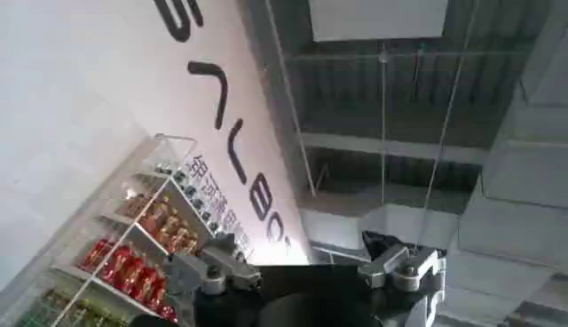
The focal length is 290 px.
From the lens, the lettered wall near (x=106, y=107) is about 0.6 m away.
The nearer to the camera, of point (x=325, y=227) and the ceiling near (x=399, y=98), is the ceiling near (x=399, y=98).
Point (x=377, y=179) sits 1.9 m from the camera.
